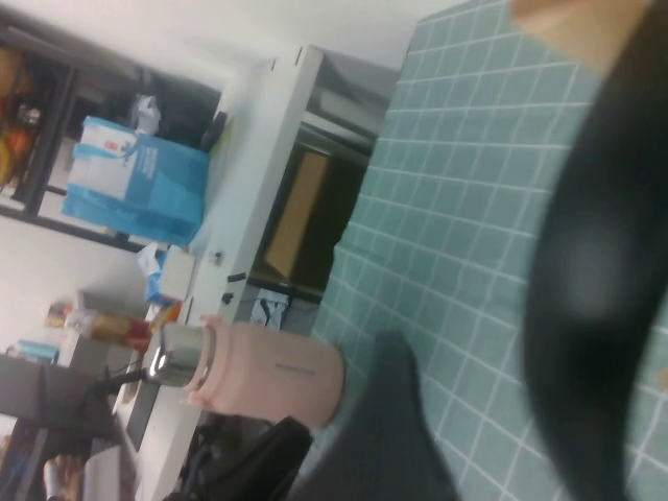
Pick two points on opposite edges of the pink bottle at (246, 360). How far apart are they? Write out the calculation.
Actual span ≈ 10.8 cm
Endpoints: (237, 414), (253, 325)
Apparent span = sqrt((253 - 237)^2 + (414 - 325)^2) = 90 px
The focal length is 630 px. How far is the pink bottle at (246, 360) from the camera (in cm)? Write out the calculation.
Distance from the camera = focal length * actual span / apparent span = 630 * 10.8 / 90 = 75.6 cm
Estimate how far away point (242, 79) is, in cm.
170.0
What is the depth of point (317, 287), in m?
2.08
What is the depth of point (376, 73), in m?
1.29
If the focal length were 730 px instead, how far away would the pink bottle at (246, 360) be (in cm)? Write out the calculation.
Distance from the camera = focal length * actual span / apparent span = 730 * 10.8 / 90 = 87.6 cm
